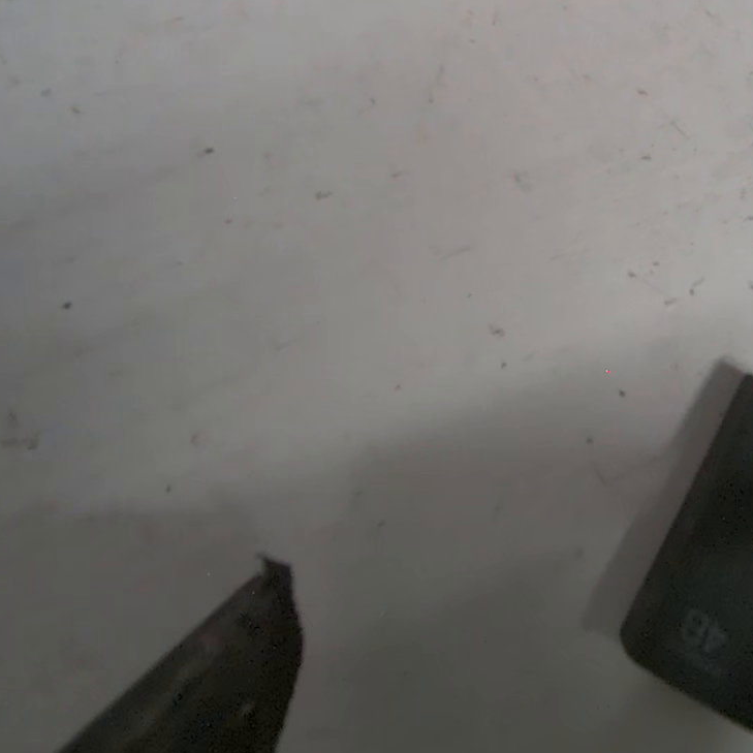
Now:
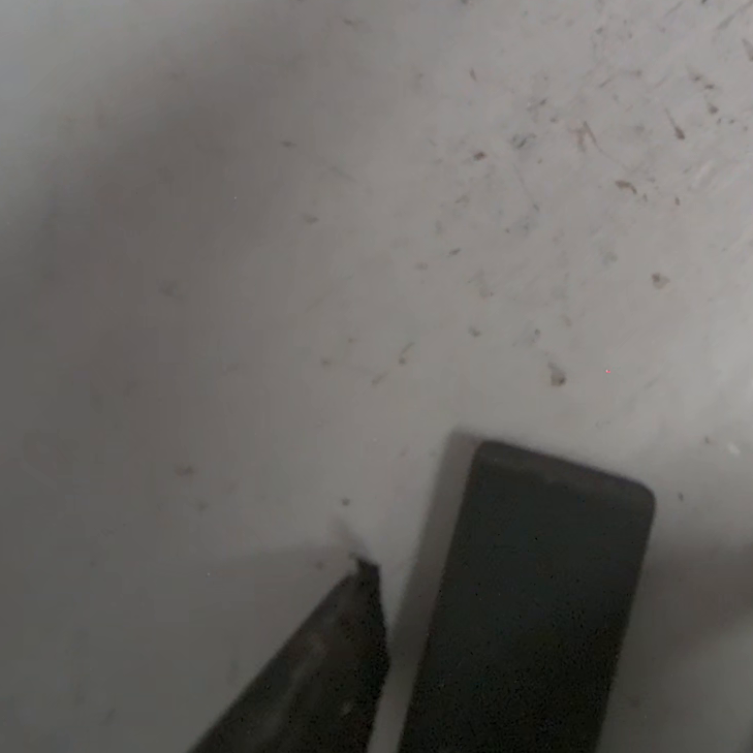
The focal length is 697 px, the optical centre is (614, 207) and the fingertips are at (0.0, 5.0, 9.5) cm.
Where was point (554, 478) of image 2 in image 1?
out of view
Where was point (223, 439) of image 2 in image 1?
[535, 314]
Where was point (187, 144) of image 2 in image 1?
[561, 64]
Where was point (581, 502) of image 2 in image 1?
out of view
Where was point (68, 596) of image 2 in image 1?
[371, 411]
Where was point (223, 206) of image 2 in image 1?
[579, 124]
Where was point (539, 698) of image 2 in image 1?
out of view
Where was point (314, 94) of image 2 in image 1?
[670, 60]
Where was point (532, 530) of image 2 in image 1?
out of view
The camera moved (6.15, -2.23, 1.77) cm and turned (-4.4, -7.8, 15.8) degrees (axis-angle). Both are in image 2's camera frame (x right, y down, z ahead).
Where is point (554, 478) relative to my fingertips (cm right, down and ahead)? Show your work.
Match in image 1: out of view, so can't triangulate
Estimated depth: about 9.0 cm
Right of the camera: about -0.8 cm
Down from the camera: about 3.3 cm
Offset = (right, down, depth) - fingertips = (-0.8, 3.3, 9.0) - (0.0, 5.0, 9.5) = (-0.8, -1.7, -0.5) cm
Between the fingers? no
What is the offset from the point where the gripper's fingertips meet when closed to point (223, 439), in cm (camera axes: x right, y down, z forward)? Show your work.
Match in image 1: (535, 314)
Lens distortion: small
With the camera's turn undone = (535, 314) rotated by (4.4, 7.8, -15.8) degrees = (654, 264)
Parallax in x = 654 - 223 = 431 px
Pixels from centre = 654 - 614 = 40 px
Depth = (focal length * move right - pixels from centre * move ahead) / parallax = (697 * 6.15 - 40 * 1.77) / 431 = (4286.55 - 70.8) / 431 = 4215.75 / 431 = 9.8 cm
Right of the camera: about -5.5 cm
Down from the camera: about 3.1 cm
Offset = (right, down, depth) - fingertips = (-5.5, 3.1, 9.8) - (0.0, 5.0, 9.5) = (-5.5, -1.9, 0.3) cm
Between the fingers? no
